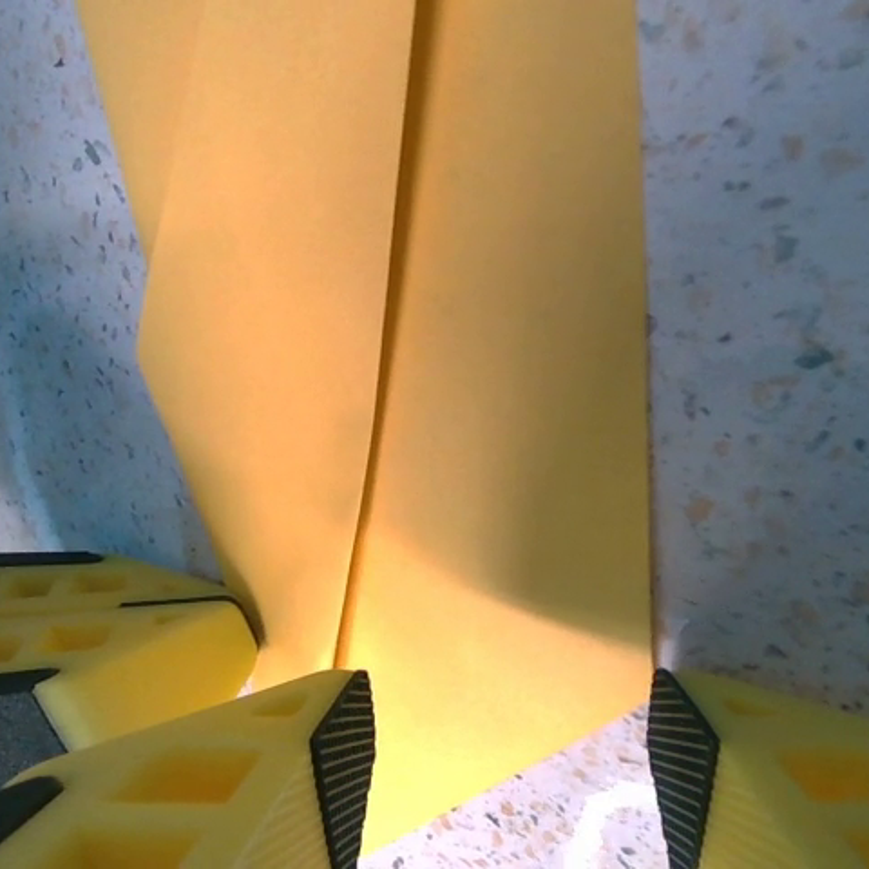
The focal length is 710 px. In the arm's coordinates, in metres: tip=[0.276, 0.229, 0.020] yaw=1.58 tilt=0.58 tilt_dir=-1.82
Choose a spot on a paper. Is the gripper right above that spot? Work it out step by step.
Paper: pixel (498, 362)
Where the gripper would land: (560, 652)
Offset right in the image ≈ -0.010 m
Offset up in the image ≈ 0.042 m
Image right, in the arm's axes = (cos(yaw), sin(yaw)) = (cos(1.58), sin(1.58)) = (-0.009, 1.000)
Image up, in the arm's axes = (-sin(yaw), cos(yaw)) = (-1.000, -0.009)
Move = offset right × image right + offset up × image up = -0.010 × (-0.009, 1.000) + 0.042 × (-1.000, -0.009) = (-0.042, -0.010) m
New position = tip + move = (0.276, 0.229) + (-0.042, -0.010) = (0.234, 0.219) m
Length of the move = √((-0.042)² + (-0.010)²) = 0.043 m
Lined up (within 0.02 m)? 0.043 ≥ 0.02, so no
